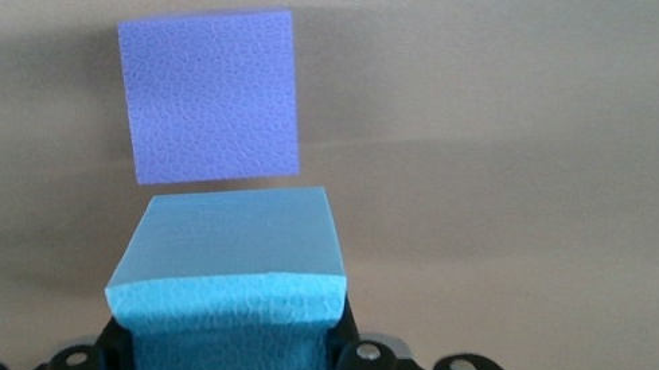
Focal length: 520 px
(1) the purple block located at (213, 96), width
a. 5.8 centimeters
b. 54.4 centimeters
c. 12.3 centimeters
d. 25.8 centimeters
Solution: a.
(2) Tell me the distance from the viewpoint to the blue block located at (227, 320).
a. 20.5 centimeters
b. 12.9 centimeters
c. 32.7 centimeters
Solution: b.
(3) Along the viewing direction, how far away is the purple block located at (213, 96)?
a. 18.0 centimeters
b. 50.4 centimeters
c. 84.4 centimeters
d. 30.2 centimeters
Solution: a.
